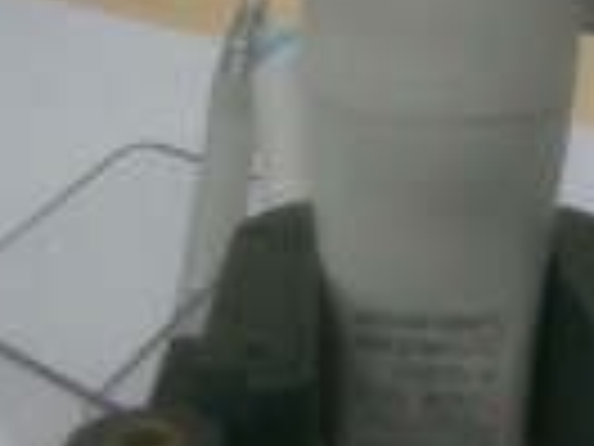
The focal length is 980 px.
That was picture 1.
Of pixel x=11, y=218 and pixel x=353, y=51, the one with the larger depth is pixel x=11, y=218.
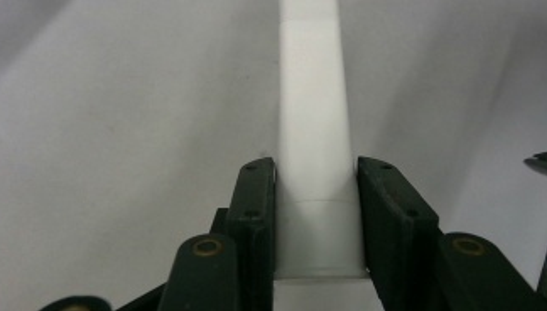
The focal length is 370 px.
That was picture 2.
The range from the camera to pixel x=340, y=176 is 81 mm.
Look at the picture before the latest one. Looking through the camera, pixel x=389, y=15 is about 75 mm away.
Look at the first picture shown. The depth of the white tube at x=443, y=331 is 84 mm.
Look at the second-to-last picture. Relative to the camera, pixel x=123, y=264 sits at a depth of 223 mm.
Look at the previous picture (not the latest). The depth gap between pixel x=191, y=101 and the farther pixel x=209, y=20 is 97 mm.
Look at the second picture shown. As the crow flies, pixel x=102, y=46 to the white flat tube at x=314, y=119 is 114 mm.
